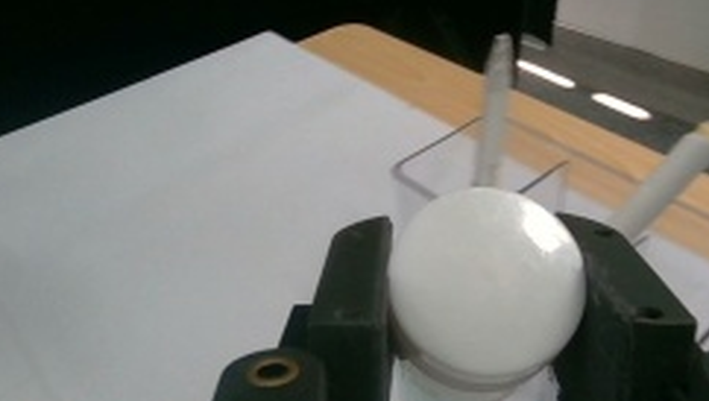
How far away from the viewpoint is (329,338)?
74mm

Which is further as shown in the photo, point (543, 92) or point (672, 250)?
point (543, 92)

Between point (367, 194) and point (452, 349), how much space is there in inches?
12.69

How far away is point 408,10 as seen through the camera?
1.483 m

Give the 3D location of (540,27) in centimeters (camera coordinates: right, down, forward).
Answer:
(53.9, -49.8, 181.8)

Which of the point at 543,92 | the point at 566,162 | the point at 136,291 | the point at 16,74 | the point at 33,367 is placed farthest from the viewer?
the point at 543,92

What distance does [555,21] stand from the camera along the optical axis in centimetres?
182.1

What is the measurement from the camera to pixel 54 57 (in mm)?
958

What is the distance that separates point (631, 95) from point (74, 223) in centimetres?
153.2

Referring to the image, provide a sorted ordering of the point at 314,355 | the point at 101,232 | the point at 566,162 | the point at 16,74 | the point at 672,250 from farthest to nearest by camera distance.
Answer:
1. the point at 16,74
2. the point at 101,232
3. the point at 566,162
4. the point at 672,250
5. the point at 314,355

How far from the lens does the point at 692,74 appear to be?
156.7cm

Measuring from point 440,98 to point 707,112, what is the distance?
4.216 feet

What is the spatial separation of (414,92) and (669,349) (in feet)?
1.580

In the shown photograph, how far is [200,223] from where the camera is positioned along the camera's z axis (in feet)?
1.311

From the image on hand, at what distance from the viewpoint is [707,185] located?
0.405 metres

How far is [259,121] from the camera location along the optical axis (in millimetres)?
486

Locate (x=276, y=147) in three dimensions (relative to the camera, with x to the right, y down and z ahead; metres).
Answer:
(-0.053, -0.036, 0.456)

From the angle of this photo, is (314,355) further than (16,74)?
No

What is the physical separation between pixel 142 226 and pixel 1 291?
82 mm

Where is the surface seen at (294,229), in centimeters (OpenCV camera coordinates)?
(-3.5, 1.8, 38.6)

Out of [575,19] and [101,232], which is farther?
[575,19]

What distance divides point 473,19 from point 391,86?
3.093ft

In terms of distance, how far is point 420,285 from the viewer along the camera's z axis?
8.7cm
